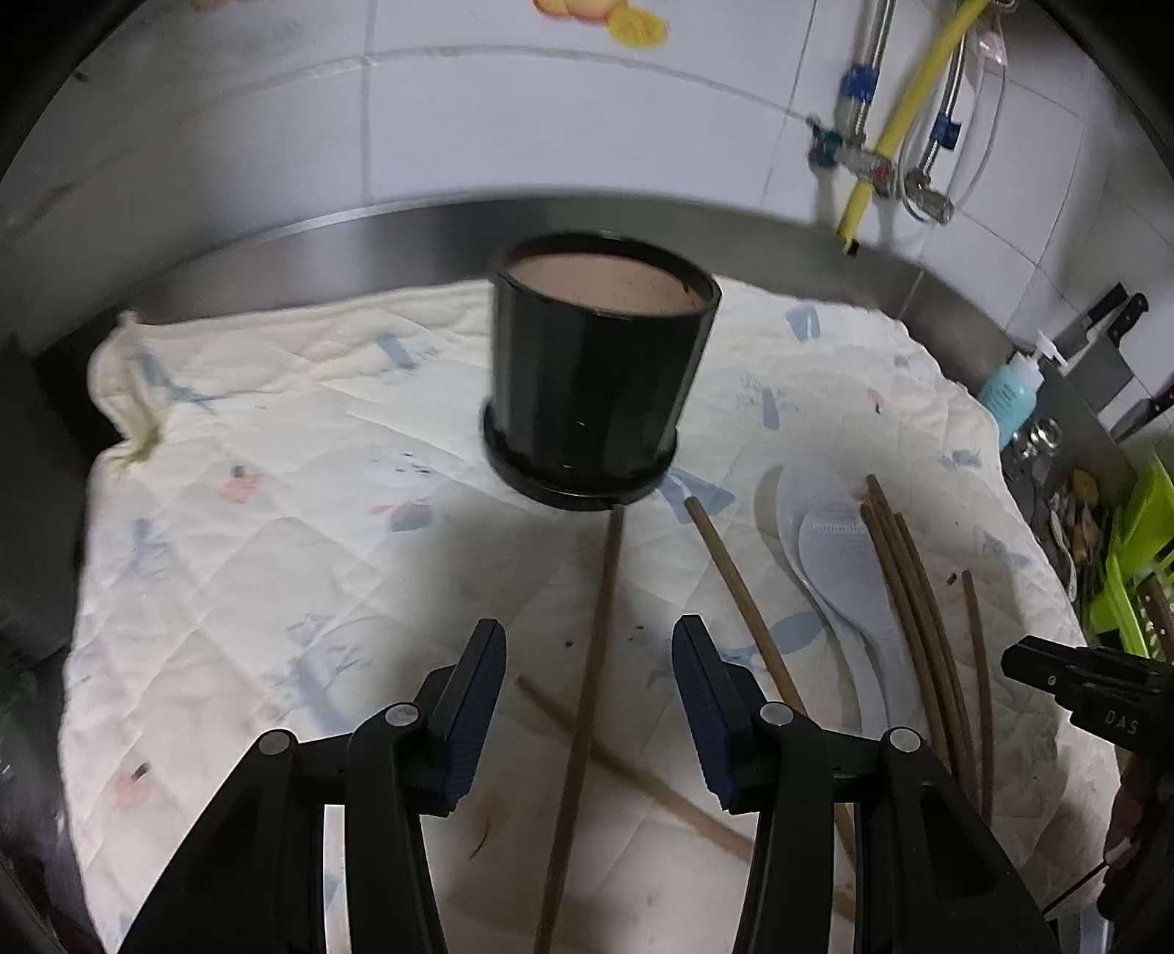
**What's the grasp width for the black round holder?**
I'd estimate 0.092 metres.

**Estimate, in the real 3D scene, the distance from the quilted cream cloth @ (293, 529) to the black round holder @ (599, 375).**
I'd say 0.169 metres.

**Camera distance of the quilted cream cloth?**
Around 0.196 metres.

